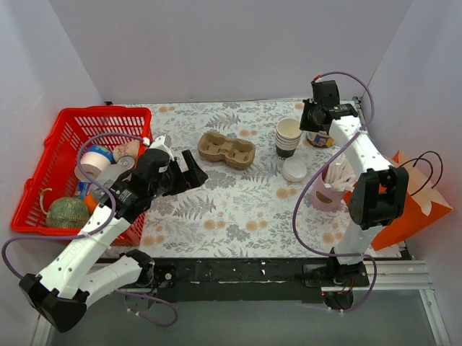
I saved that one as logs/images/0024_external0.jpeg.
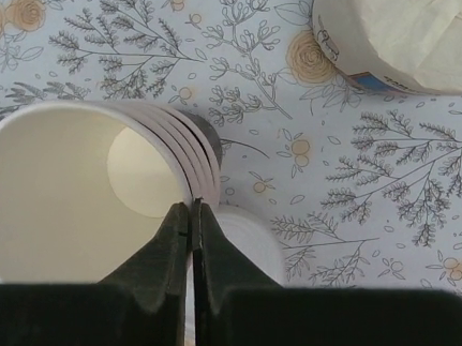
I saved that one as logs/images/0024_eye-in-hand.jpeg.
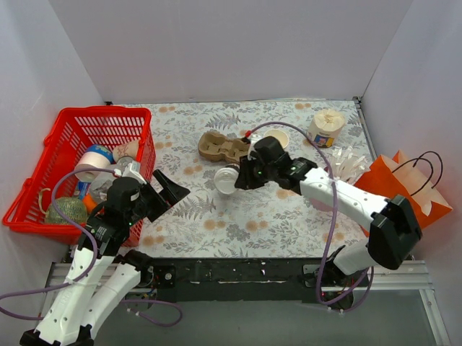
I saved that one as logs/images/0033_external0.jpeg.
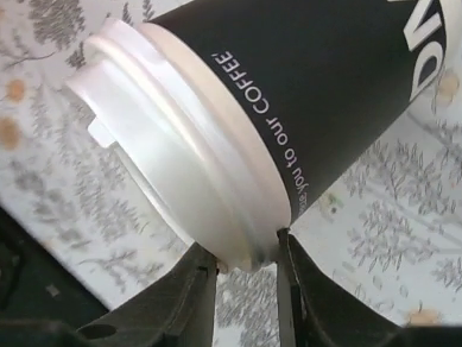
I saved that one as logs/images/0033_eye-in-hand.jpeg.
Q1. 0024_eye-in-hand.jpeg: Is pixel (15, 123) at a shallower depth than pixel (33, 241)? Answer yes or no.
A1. yes

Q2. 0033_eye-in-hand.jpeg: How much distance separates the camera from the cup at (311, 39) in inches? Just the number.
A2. 5.0

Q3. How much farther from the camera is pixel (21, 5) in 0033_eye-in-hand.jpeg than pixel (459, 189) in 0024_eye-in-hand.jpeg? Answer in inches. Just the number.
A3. 3.0

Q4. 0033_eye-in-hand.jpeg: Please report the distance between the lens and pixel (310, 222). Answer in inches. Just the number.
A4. 11.2

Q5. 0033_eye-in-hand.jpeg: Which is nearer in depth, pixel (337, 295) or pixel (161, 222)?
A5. pixel (337, 295)

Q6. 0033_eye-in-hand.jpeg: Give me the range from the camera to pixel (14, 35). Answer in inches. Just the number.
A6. 15.4

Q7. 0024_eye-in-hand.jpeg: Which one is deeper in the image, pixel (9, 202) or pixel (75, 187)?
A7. pixel (75, 187)

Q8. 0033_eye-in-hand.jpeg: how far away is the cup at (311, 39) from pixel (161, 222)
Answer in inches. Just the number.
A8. 9.3

